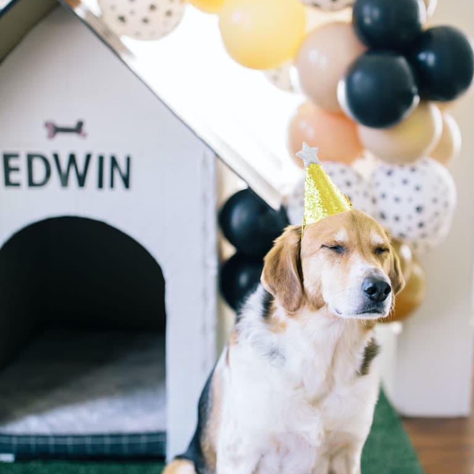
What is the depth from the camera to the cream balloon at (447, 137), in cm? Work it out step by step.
Edges: (453, 117), (439, 163)
True size parallel to the image plane ≈ 17.7 cm
Apparent size = √((453 - 439)² + (163 - 117)²) = 48 px
Focal length ≈ 720 px
Depth = focal length × true size / apparent size = 720 × 17.7 / 48 = 265.5 cm
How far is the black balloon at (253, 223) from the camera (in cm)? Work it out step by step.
Edges: (223, 203), (274, 240)
True size parallel to the image plane ≈ 22.2 cm
Apparent size = √((274 - 223)² + (240 - 203)²) = 63 px
Depth = focal length × true size / apparent size = 720 × 22.2 / 63 = 253.7 cm
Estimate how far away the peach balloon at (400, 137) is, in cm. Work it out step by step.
Edges: (363, 146), (442, 117)
True size parallel to the image plane ≈ 28.4 cm
Apparent size = √((442 - 363)² + (146 - 117)²) = 84 px
Depth = focal length × true size / apparent size = 720 × 28.4 / 84 = 243.4 cm
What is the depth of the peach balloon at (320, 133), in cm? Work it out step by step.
Edges: (287, 142), (361, 142)
True size parallel to the image plane ≈ 27.2 cm
Apparent size = 361 - 287 = 74 px
Depth = focal length × true size / apparent size = 720 × 27.2 / 74 = 264.6 cm
